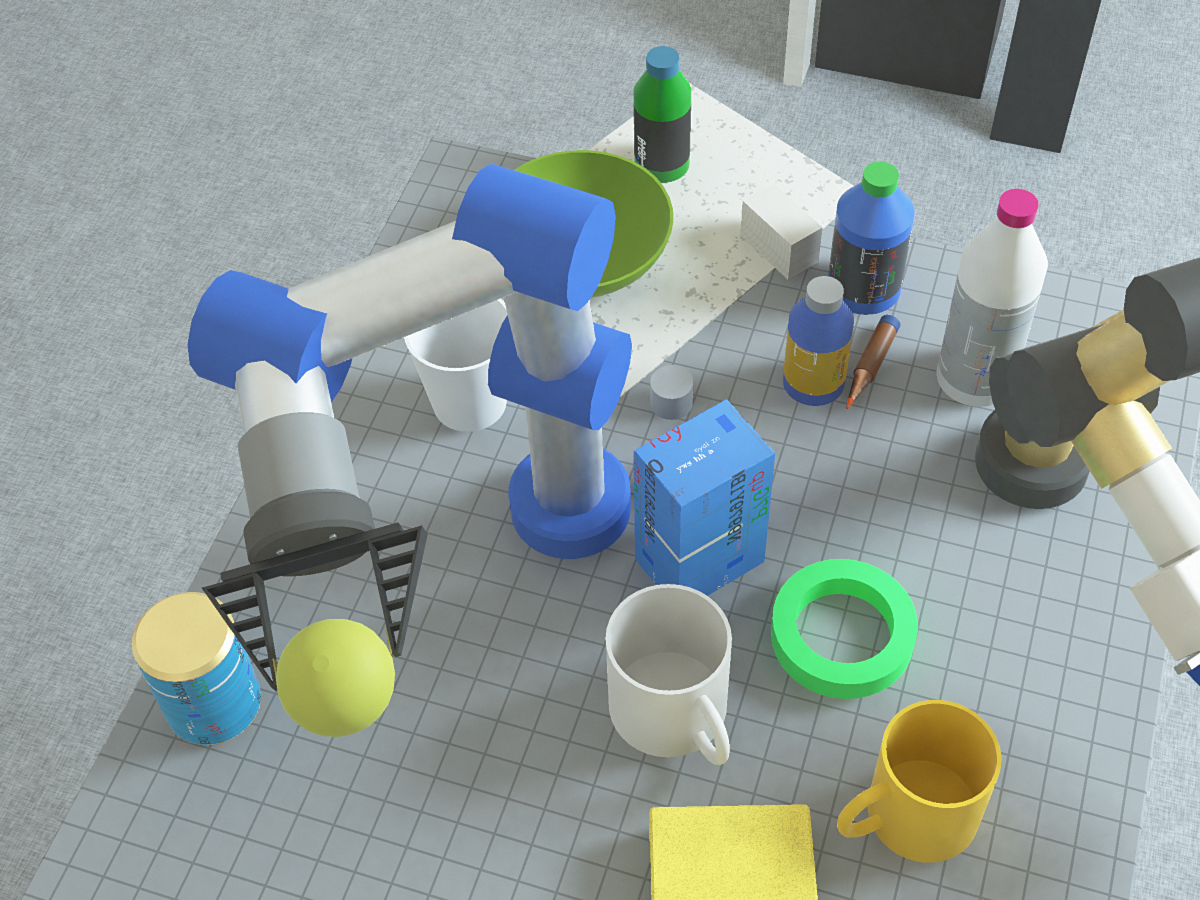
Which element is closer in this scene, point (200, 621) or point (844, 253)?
point (200, 621)

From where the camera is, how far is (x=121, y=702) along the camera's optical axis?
230.3cm

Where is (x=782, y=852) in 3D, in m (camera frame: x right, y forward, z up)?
(0.128, 1.173, -0.282)

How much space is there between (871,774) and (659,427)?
35.9 cm

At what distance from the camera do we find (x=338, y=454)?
1059 millimetres

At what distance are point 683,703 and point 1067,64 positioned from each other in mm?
1867

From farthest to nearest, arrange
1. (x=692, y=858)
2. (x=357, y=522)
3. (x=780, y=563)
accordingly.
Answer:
(x=780, y=563) > (x=692, y=858) > (x=357, y=522)

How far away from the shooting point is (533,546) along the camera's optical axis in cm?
136.6

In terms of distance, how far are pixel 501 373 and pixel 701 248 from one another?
0.41m

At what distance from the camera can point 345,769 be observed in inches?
49.71

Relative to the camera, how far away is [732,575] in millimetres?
1343

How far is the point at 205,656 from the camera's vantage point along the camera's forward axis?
1.20 meters

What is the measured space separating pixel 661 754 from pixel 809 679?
0.13m

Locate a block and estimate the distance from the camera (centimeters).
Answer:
(781, 231), 150.9 centimeters

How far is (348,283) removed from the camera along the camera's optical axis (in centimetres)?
108.3

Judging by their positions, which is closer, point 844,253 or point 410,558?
point 410,558

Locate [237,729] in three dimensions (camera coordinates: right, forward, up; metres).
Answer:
(-0.275, 1.271, -0.212)

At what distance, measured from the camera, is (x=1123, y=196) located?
2816 millimetres
